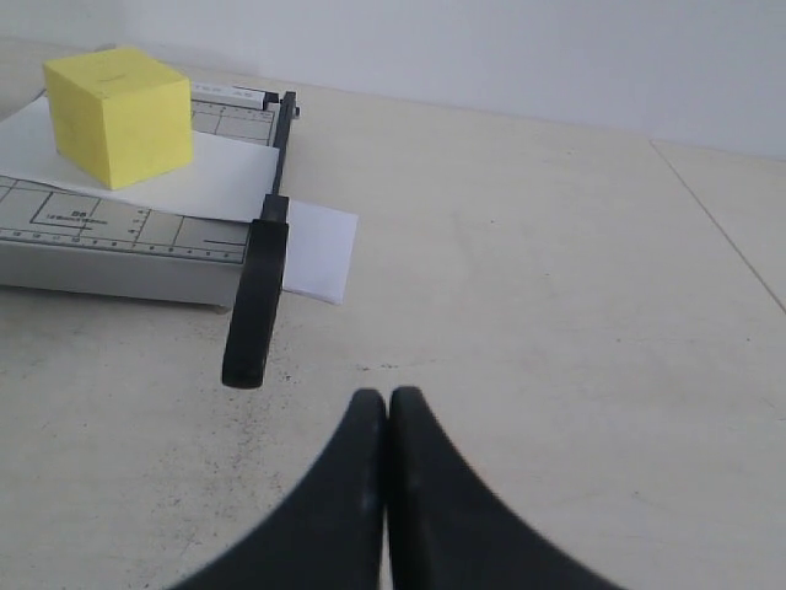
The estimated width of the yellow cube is 3.3 inches.
